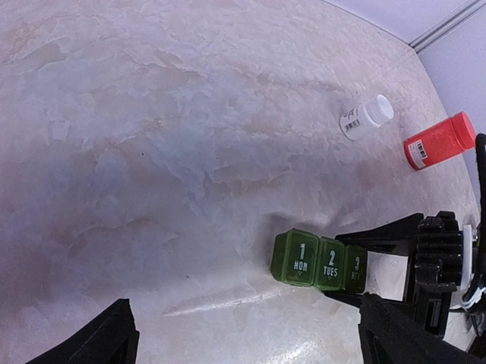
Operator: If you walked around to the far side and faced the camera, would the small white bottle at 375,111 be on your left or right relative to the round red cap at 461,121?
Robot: right
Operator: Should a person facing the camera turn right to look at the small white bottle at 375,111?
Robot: no
